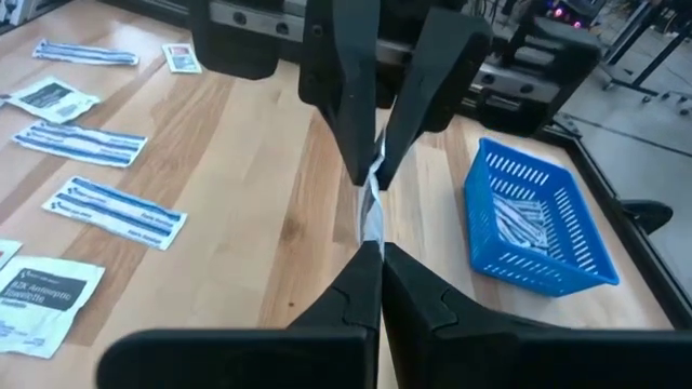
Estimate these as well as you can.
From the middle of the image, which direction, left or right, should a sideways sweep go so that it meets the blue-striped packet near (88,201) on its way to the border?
left
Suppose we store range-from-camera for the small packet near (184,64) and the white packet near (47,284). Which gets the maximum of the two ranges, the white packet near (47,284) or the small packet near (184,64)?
the small packet
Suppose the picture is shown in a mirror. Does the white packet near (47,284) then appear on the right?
yes
